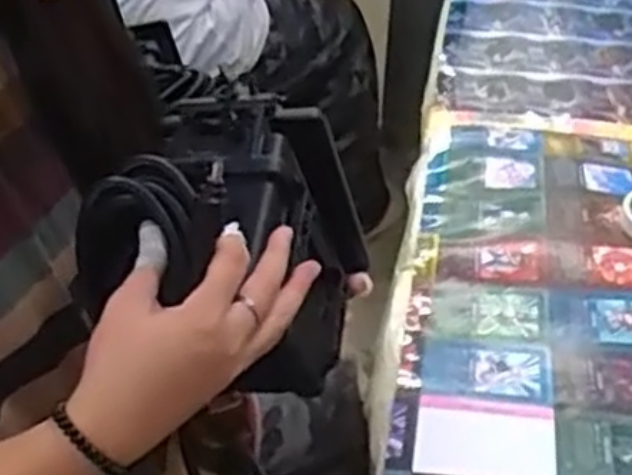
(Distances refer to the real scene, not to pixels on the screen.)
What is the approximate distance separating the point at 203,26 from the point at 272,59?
0.525 feet

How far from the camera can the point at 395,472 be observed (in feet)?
2.006

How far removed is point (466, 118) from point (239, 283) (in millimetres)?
496

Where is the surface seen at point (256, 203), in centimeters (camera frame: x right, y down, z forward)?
(-3.5, -2.0, 57.7)

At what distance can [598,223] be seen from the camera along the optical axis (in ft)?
2.627

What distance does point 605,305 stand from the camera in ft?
2.394

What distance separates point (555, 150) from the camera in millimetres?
899

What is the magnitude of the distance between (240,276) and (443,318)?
25.2 centimetres

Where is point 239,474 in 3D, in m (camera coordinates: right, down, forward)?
(-0.062, 0.196, 0.813)

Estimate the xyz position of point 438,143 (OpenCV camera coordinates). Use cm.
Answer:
(11.8, -9.0, 92.6)

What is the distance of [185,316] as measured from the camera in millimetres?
496

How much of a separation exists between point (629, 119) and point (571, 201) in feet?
0.579

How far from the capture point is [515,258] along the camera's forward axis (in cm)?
77.9

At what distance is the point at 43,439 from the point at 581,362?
1.230 feet

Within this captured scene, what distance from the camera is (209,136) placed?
603 mm

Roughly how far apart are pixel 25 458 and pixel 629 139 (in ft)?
2.131

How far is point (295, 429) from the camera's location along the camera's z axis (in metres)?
0.865

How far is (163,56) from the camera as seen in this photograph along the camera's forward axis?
122.9cm
